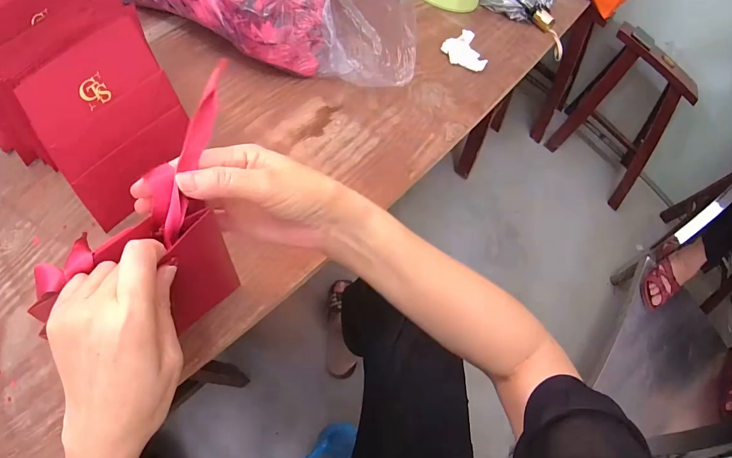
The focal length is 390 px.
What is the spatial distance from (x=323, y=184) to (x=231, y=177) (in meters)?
0.058

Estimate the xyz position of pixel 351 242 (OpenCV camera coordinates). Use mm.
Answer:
(-10, 9, 273)

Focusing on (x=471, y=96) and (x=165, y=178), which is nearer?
(x=165, y=178)

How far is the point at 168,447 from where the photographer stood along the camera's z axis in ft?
2.114

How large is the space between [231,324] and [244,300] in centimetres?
2.5

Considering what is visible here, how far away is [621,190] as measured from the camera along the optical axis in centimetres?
119.4

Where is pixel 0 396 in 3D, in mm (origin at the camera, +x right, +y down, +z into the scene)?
(-338, 176, 226)

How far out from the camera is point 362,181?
1.388 feet

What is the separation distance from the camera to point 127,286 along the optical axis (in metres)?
0.162

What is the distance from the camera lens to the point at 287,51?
44.5 centimetres

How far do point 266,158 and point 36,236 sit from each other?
0.304 metres

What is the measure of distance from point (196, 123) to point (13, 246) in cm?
30.1

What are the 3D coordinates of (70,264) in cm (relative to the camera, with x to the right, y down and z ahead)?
(-17.3, 2.5, 18.4)

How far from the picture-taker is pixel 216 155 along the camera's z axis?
0.804 ft

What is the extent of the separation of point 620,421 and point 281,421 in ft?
2.259

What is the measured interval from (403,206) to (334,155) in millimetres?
772

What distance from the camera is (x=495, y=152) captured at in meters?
1.186

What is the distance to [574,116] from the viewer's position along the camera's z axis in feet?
3.818

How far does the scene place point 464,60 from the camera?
54.9 cm
